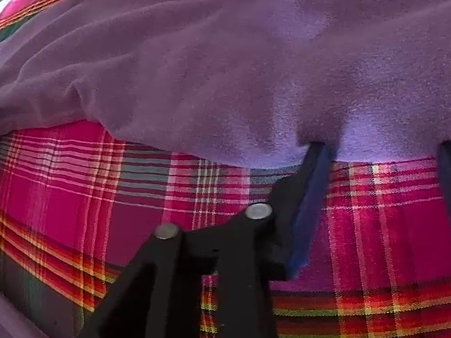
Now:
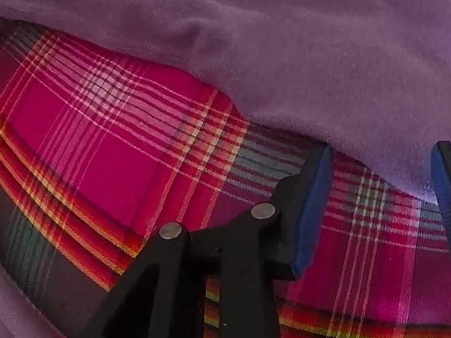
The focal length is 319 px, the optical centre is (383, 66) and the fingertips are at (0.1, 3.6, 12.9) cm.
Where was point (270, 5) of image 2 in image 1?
[133, 45]
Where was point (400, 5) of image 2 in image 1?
out of view
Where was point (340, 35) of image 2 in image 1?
[179, 46]
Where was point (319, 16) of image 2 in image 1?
[167, 37]
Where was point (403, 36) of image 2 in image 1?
[231, 22]
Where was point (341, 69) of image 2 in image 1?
[178, 74]
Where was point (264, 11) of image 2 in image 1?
[127, 52]
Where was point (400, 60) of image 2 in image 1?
[226, 45]
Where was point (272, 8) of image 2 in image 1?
[135, 47]
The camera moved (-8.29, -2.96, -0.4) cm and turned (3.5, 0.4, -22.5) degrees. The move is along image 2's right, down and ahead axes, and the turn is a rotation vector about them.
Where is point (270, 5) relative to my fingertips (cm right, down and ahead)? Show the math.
Same point in image 1: (133, 45)
Lens distortion: too large to triangulate
Estimated depth ≈ 14.9 cm
Right of the camera ≈ -5.6 cm
Down from the camera ≈ -3.0 cm
Offset = (right, down, depth) - fingertips = (-5.6, -3.0, 14.9) - (0.1, 3.6, 12.9) = (-5.7, -6.6, 2.0) cm
If I closed now, would that point be between the fingertips? no
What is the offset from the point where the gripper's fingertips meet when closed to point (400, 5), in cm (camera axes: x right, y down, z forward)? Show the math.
Same point in image 1: out of view, so can't triangulate
Estimated depth ≈ 17.0 cm
Right of the camera = (x - centre x) * depth / focal length = (400 - 383) * 17.0 / 319 = 0.9 cm
Down from the camera = (y - centre y) * depth / focal length = (5 - 66) * 17.0 / 319 = -3.3 cm
Offset = (right, down, depth) - fingertips = (0.9, -3.3, 17.0) - (0.1, 3.6, 12.9) = (0.8, -6.9, 4.1) cm
If I closed now, would that point be between the fingertips? no
